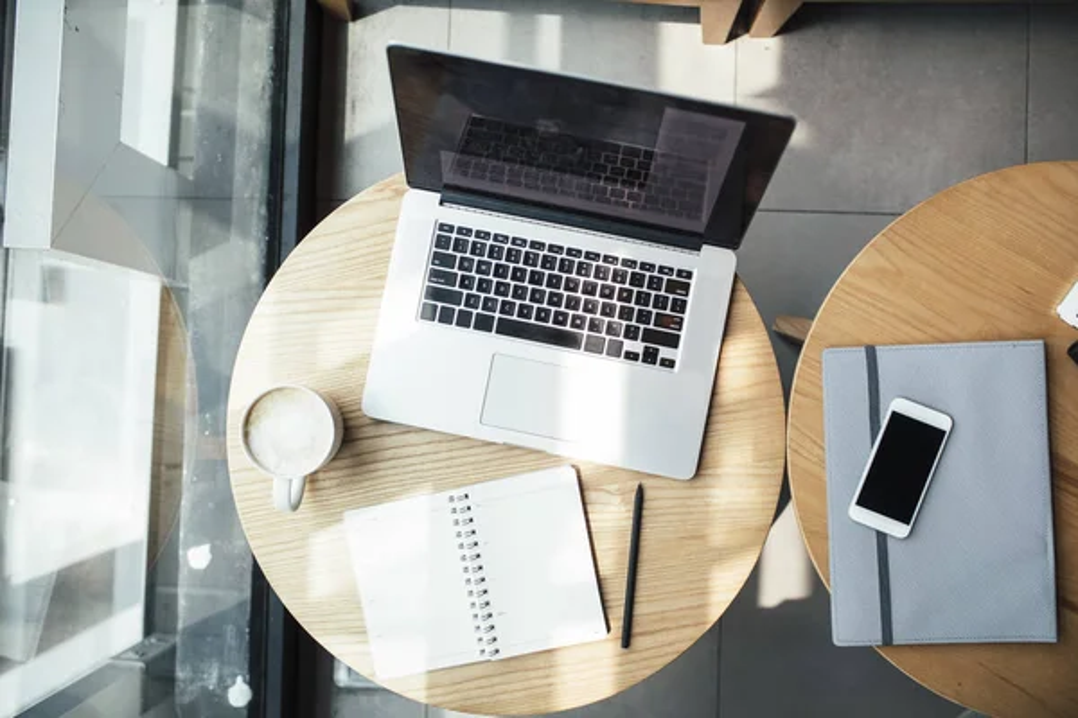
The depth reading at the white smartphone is 1.17 m.
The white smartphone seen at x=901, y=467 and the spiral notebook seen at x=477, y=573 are 0.45 m apart.
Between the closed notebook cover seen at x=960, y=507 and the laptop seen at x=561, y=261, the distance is 0.48 m.
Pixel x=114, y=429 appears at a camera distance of 1.43 m.
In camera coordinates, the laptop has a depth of 1.22 m.
